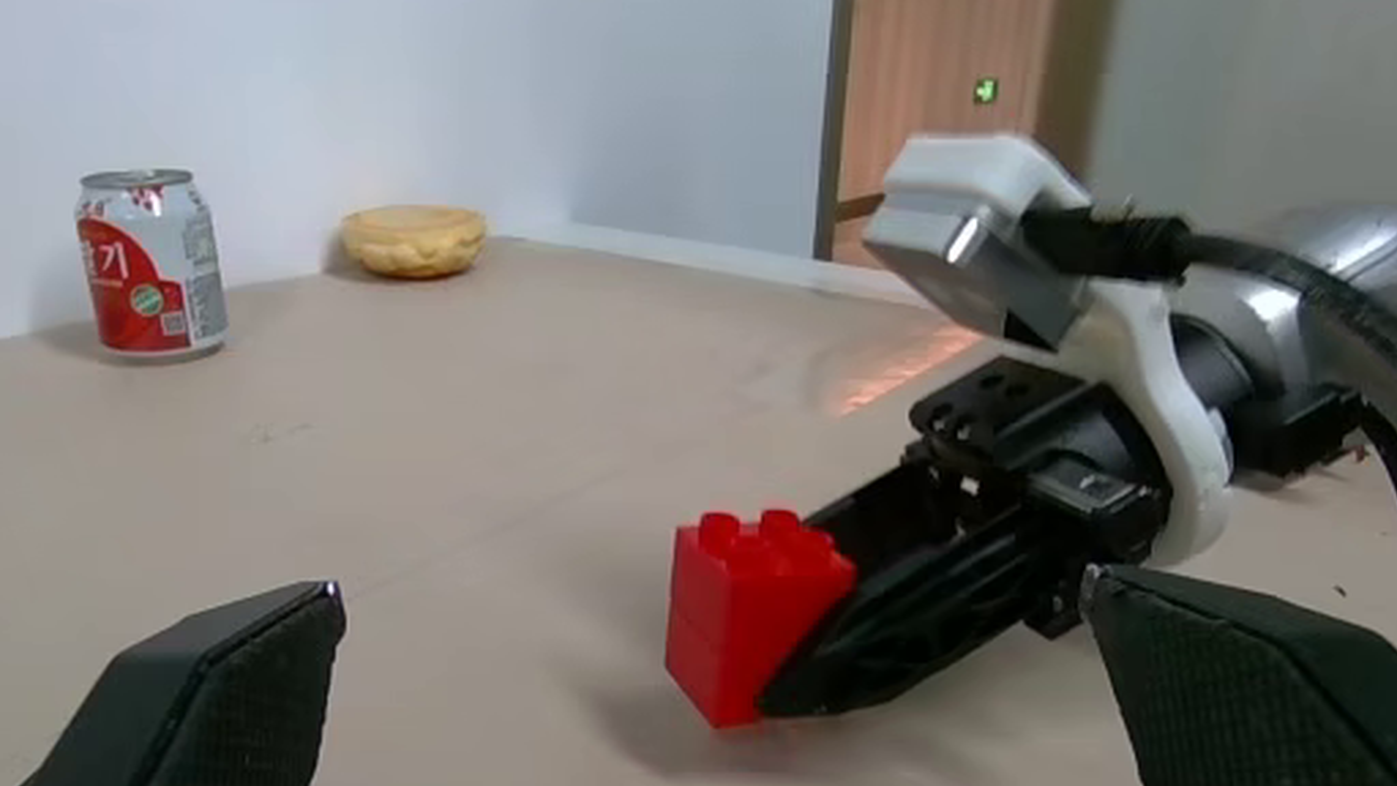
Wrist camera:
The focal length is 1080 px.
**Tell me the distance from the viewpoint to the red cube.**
about 9.2 inches

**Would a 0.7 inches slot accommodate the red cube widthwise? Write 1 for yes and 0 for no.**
0

